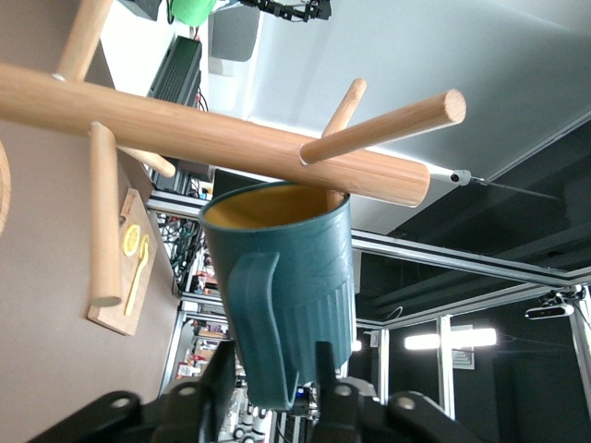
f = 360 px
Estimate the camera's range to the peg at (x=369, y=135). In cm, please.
13.3 cm
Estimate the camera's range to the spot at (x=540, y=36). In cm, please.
237.7 cm
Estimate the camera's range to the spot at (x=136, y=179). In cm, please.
68.9 cm
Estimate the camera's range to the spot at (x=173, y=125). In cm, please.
15.9 cm
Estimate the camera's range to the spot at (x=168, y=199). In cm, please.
79.8 cm
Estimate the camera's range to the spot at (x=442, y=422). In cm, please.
9.9 cm
